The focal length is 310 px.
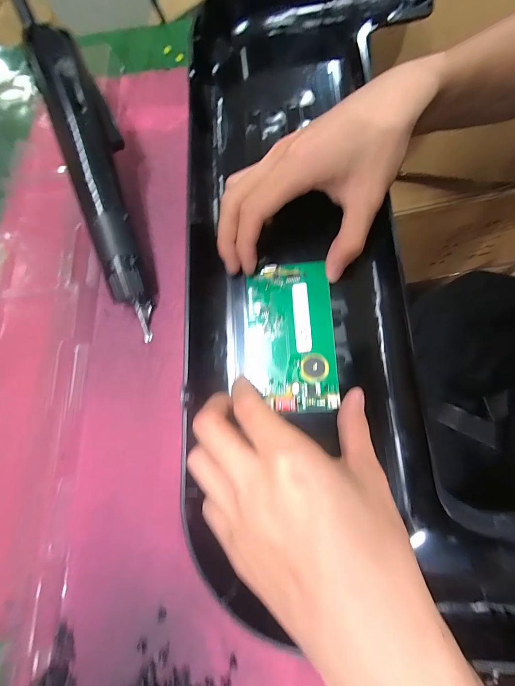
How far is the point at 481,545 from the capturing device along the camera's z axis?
17.6cm

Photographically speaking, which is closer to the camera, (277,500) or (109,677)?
(277,500)

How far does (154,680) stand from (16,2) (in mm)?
463

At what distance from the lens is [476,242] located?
611 mm

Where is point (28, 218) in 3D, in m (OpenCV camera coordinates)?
(-0.216, -0.118, 0.297)

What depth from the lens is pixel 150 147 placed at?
298 mm

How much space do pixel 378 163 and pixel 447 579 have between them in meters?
0.24

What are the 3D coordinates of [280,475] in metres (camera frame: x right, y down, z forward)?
(0.010, 0.061, 0.143)

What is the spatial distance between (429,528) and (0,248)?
0.42m

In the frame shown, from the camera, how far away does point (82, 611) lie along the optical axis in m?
0.20

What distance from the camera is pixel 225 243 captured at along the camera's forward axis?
22.6cm

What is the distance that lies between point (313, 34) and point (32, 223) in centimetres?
31.9

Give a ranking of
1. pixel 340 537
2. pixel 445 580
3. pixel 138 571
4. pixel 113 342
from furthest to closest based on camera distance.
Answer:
pixel 113 342, pixel 138 571, pixel 445 580, pixel 340 537

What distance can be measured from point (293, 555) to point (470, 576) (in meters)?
0.12

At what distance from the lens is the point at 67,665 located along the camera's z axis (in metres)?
0.20

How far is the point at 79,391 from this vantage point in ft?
0.78

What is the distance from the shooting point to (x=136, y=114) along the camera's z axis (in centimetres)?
30.8

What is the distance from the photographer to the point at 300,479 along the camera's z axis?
138mm

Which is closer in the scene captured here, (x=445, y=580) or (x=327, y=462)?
(x=327, y=462)

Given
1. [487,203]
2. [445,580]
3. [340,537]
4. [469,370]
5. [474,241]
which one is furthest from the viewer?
[474,241]

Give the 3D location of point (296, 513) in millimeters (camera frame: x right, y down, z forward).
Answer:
(17, 73, 134)

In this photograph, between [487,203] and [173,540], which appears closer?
[173,540]

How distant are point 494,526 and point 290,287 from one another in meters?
0.19
